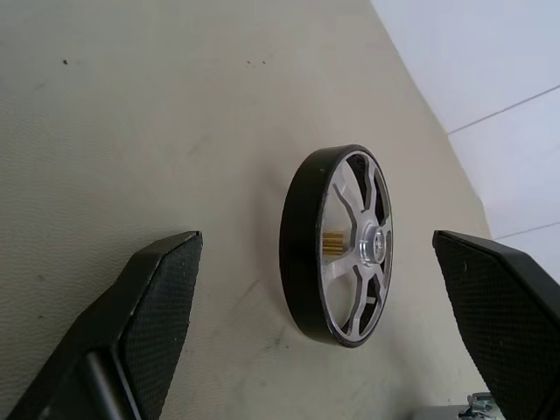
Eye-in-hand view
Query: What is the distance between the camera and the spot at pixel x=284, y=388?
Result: Approx. 12.3 cm.
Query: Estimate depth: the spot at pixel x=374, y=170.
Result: Approx. 16.1 cm.
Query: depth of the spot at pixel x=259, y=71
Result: Approx. 17.5 cm.
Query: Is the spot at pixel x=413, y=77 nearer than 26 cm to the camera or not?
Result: Nope.
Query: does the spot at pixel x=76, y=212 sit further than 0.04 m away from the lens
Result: Yep.
